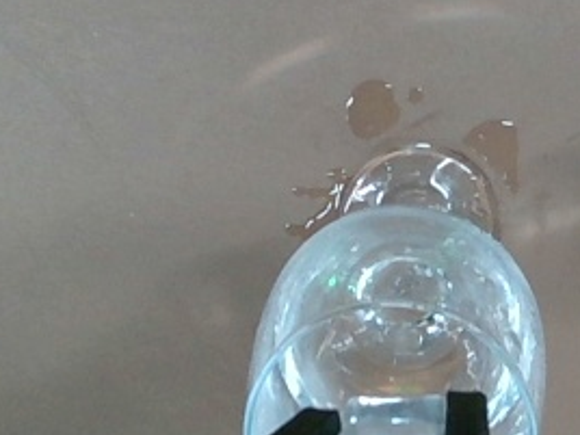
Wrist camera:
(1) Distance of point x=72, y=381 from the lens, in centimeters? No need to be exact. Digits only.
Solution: 42
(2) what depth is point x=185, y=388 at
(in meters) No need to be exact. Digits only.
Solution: 0.41
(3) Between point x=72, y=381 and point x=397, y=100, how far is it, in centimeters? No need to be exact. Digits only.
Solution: 20
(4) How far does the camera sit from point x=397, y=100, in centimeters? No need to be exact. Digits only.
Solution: 36
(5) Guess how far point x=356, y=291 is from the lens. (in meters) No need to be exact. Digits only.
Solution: 0.20
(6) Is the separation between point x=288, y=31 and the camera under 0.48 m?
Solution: Yes.
